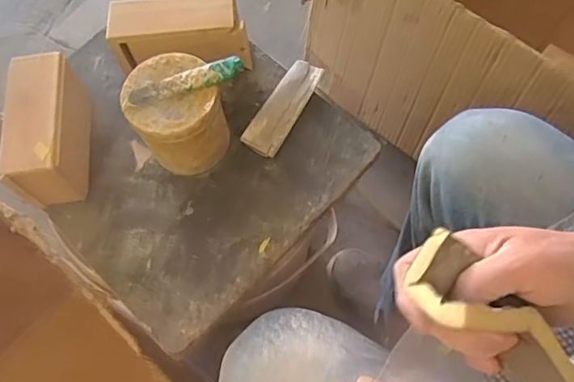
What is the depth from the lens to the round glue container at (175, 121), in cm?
49.4
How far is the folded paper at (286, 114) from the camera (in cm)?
54.3
